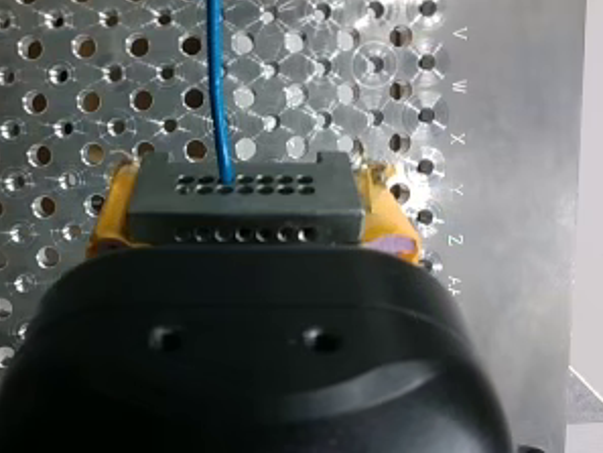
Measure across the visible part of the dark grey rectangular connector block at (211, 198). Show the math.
Physical size: about 4.0 cm
Opposite edges: (132, 198), (358, 198)
Size in the image = 358 - 132 = 226 px
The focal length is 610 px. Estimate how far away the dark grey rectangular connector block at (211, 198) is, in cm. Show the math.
Distance = focal length * physical size / size in the image = 610 * 4.0 / 226 = 10.8 cm
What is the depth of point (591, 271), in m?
0.263
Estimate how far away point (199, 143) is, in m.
0.238
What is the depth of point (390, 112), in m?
0.238
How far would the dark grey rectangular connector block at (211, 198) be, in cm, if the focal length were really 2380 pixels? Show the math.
Distance = focal length * physical size / size in the image = 2380 * 4.0 / 226 = 42.1 cm
